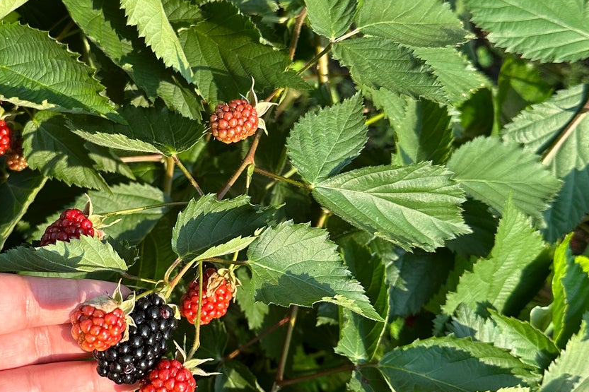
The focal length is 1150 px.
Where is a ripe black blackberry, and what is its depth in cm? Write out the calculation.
Position in the image: (139, 342)
Edges: (113, 381), (165, 303)
Apparent size = sqrt((165 - 113)**2 + (381 - 303)**2) = 94 px
Real size ~ 2.7 cm
Distance from the camera = focal length * real size / apparent size = 1150 * 2.7 / 94 = 33.0 cm
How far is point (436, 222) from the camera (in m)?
0.345
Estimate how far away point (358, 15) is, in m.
0.380
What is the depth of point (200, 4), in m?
0.369
